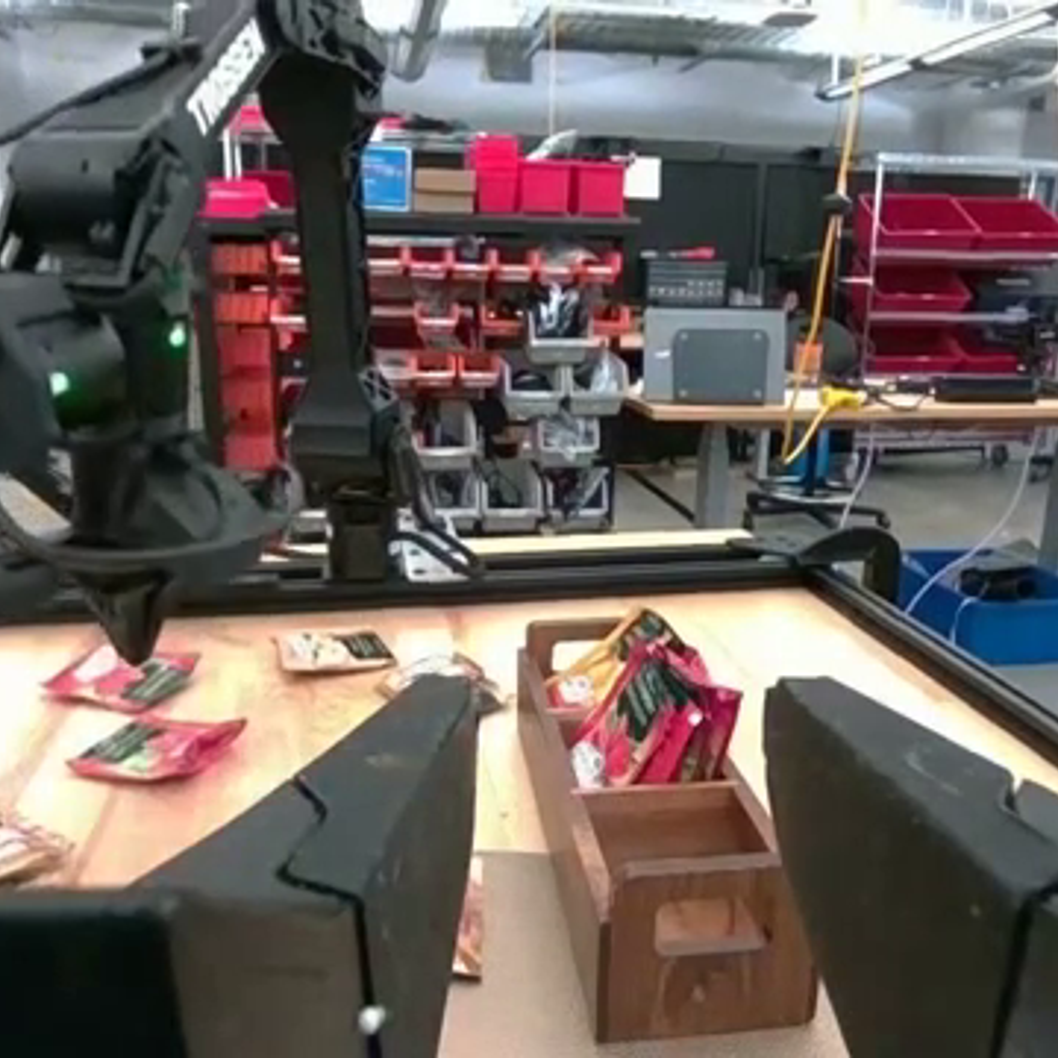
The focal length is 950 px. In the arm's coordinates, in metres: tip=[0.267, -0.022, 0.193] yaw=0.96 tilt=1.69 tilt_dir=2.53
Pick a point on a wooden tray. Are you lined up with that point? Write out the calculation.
Wooden tray: at (689, 944)
Where the gripper would land, going straight down: below the picture
Gap right in the picture ≈ 0.046 m
Gap up in the picture ≈ 0.186 m
Picture right, in the arm's axes = (cos(yaw), sin(yaw)) = (cos(0.96), sin(0.96)) = (0.574, 0.819)
Picture up, in the arm's axes = (-sin(yaw), cos(yaw)) = (-0.819, 0.574)
Move = gap right * picture right + gap up * picture up = 0.046 * (0.574, 0.819) + 0.186 * (-0.819, 0.574) = (-0.126, 0.144) m
New position = tip + move = (0.267, -0.022) + (-0.126, 0.144) = (0.141, 0.122) m
Length of the move = sqrt((-0.126)^2 + 0.144^2) = 0.191 m
Lined up (within 0.02 m)? 0.191 >= 0.02, so no
